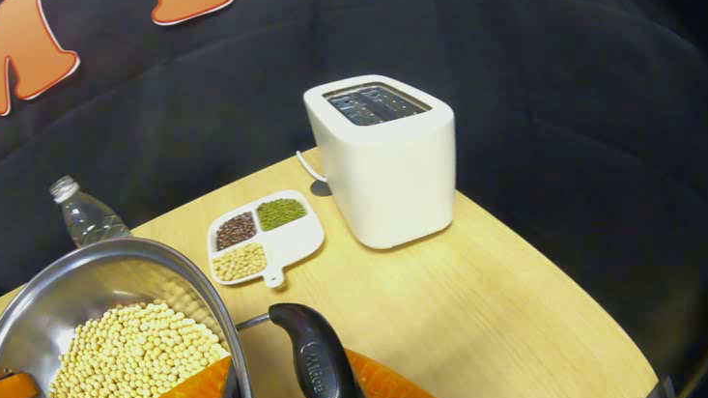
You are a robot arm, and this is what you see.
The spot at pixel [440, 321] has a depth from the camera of 27 centimetres.
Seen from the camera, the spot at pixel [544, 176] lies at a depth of 68 centimetres.
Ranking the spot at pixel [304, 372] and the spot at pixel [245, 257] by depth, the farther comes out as the spot at pixel [245, 257].
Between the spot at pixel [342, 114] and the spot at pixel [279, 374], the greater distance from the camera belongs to the spot at pixel [342, 114].
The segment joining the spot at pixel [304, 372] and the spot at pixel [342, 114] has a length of 28 centimetres.
